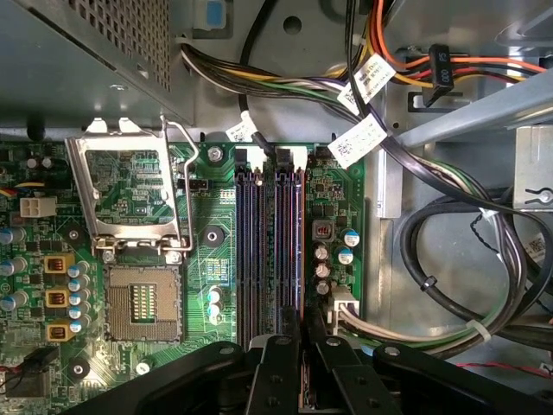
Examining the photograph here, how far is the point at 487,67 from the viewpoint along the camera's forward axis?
0.166 m

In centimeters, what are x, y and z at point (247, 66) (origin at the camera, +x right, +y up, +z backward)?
(-1.5, 7.4, -17.4)

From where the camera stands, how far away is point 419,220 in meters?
0.190

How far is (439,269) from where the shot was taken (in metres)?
0.200

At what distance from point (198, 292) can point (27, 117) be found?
0.118 meters

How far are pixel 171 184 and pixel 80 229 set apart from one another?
65 mm

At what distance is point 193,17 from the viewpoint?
0.184 m

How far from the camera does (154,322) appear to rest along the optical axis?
18.6cm

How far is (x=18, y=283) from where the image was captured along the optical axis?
185mm

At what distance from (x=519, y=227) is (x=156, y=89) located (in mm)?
194

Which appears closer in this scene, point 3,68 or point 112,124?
point 3,68

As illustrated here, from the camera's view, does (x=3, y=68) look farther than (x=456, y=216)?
No

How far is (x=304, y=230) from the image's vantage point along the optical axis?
179mm

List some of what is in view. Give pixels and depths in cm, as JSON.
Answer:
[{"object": "empty processor socket", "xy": [143, 302], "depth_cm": 18.5}]

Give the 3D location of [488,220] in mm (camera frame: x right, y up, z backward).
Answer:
(95, -4, -152)

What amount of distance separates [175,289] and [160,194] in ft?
0.169

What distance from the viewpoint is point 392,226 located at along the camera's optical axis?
0.194m
